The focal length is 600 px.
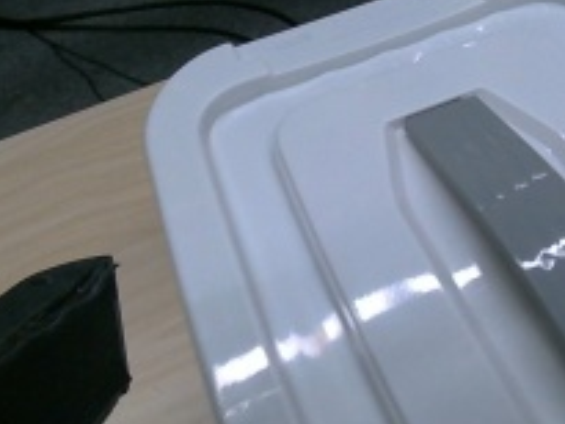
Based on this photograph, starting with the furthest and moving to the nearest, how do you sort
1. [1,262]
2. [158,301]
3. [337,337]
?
[1,262], [158,301], [337,337]

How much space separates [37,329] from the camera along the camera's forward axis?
0.234ft

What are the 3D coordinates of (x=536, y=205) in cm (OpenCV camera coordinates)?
(6.7, -0.2, 15.2)

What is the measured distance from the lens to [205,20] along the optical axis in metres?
1.490

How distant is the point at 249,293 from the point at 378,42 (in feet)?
0.336

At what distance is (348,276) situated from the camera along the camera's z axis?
0.515 ft

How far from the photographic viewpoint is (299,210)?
0.173 meters

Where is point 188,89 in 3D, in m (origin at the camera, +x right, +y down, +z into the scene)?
(-0.030, -0.040, 0.203)

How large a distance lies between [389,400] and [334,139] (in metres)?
0.084

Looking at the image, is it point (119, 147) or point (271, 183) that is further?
point (119, 147)

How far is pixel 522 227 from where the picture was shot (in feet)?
0.487

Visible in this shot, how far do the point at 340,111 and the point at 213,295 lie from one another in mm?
75

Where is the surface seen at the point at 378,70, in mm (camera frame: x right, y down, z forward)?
(33, -48, 203)

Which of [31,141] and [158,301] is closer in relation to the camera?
[158,301]

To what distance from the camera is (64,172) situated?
376 millimetres

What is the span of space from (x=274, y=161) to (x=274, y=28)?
131.1 centimetres

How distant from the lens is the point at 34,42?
5.046 ft

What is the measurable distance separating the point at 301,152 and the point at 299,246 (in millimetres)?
33

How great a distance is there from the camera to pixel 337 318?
0.151 meters

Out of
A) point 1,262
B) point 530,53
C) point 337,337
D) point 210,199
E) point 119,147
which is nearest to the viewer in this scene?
point 337,337

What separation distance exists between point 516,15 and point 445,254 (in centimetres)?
10.6

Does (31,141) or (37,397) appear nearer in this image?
(37,397)

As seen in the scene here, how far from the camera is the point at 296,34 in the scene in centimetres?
21.3
